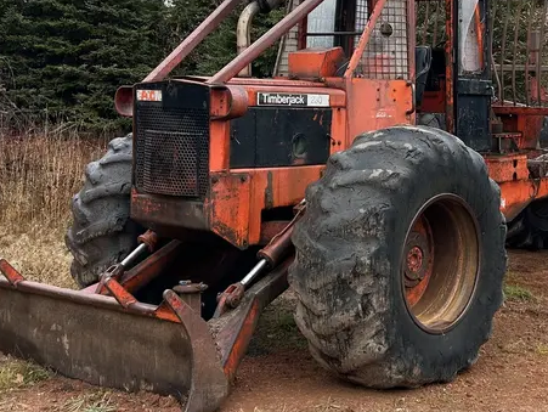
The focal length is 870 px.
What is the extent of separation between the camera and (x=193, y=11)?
19115 mm

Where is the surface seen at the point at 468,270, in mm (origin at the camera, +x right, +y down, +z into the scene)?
(1173, 392, 5173)

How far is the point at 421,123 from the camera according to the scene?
239 inches

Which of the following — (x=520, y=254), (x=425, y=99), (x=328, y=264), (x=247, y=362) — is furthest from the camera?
(x=520, y=254)

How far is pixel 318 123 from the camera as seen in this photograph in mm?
5126

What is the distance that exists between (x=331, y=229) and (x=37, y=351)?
6.22ft

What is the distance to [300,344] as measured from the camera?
575 centimetres

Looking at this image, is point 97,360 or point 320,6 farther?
point 320,6

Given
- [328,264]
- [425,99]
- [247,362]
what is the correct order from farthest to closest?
[425,99], [247,362], [328,264]

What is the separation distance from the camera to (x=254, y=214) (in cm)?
485

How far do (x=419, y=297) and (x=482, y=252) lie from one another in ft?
1.53

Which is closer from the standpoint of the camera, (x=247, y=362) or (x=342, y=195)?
(x=342, y=195)

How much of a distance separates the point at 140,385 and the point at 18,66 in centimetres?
1585

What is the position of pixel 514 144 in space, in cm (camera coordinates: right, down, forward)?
(210, -54, 739)

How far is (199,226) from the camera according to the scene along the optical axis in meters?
4.77

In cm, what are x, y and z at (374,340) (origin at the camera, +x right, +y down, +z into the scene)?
(51, 68, 442)

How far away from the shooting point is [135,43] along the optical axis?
60.7 feet

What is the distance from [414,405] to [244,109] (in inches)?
69.5

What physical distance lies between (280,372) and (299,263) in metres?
0.96

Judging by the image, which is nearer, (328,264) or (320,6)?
(328,264)

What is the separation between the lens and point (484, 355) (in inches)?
212

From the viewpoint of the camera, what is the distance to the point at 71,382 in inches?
194

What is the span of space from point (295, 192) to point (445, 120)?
172cm
